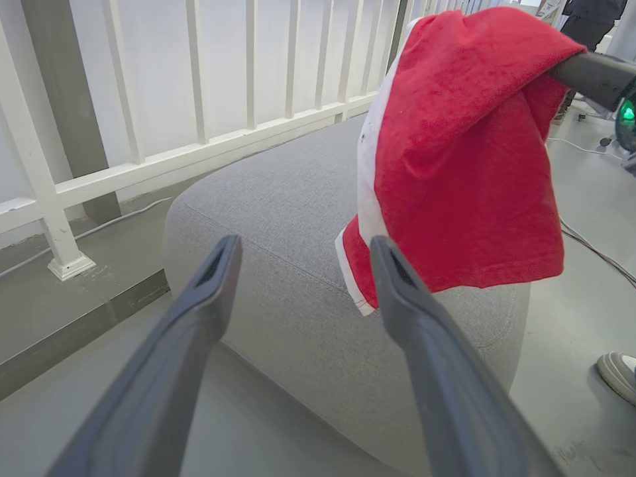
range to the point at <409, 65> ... 10 inches
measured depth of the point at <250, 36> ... 34 inches
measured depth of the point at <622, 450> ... 24 inches
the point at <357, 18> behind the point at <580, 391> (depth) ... 22 inches
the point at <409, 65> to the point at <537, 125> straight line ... 4 inches
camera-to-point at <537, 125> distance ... 9 inches
